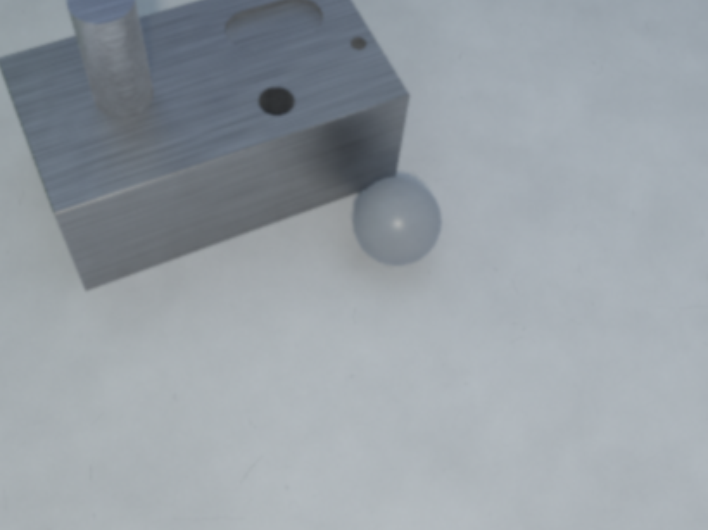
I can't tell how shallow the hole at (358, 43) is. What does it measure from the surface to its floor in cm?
About 0.4 cm
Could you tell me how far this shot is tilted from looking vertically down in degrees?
About 29°
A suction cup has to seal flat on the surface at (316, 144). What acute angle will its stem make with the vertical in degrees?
About 90°
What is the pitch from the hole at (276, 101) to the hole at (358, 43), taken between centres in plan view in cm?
About 5.2 cm
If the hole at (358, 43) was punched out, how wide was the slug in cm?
About 0.8 cm
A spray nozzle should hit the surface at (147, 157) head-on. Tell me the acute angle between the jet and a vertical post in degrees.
About 0°
